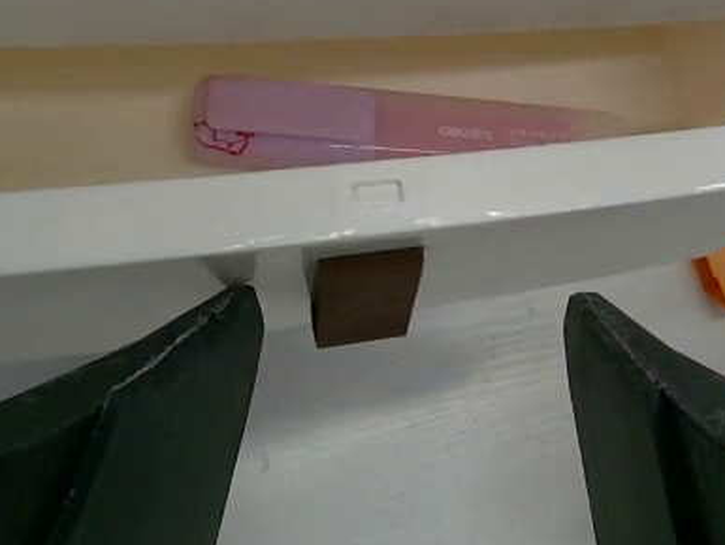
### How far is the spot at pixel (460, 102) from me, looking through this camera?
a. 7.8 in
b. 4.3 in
a.

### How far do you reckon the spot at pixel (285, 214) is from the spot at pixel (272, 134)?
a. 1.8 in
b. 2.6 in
b.

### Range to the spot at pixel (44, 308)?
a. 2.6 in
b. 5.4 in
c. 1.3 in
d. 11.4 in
b.

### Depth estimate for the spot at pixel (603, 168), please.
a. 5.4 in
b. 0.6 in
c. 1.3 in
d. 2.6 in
a.

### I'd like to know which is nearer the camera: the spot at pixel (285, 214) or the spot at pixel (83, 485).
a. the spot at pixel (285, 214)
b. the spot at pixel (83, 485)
b.

